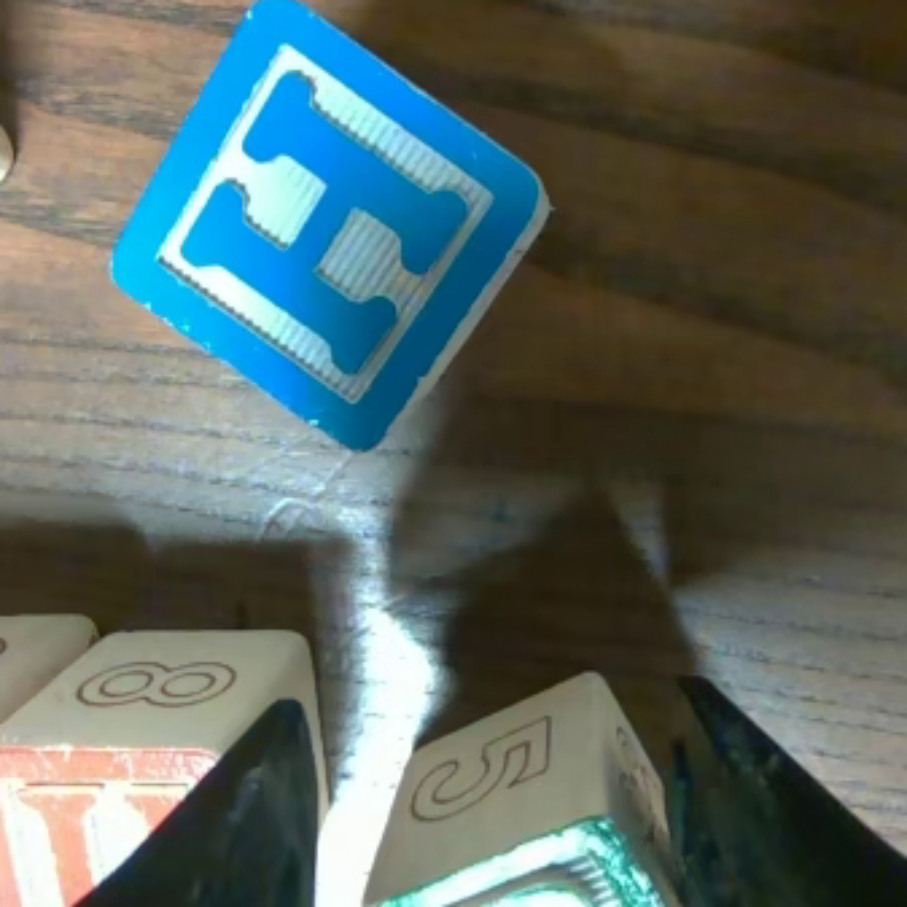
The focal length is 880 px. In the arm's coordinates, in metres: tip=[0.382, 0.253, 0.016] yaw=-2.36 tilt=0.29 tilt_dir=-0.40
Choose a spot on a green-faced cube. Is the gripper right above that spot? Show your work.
Green-faced cube: pixel (523, 835)
Where the gripper would land: (469, 771)
Offset right in the picture: about 0.006 m
Offset up in the picture: about -0.001 m
Picture right, in the arm's axes = (cos(yaw), sin(yaw)) = (cos(-2.36), sin(-2.36)) = (-0.710, -0.704)
Picture up, in the arm's axes = (-sin(yaw), cos(yaw)) = (0.704, -0.710)
Move = offset right * picture right + offset up * picture up = 0.006 * (-0.710, -0.704) + (-0.001) * (0.704, -0.710) = (-0.005, -0.004) m
Goal = tip + move = (0.382, 0.253) + (-0.005, -0.004) = (0.377, 0.249) m
Distance to move = sqrt((-0.005)^2 + (-0.004)^2) = 0.006 m
Lined up (within 0.02 m)? 0.006 < 0.02, so yes
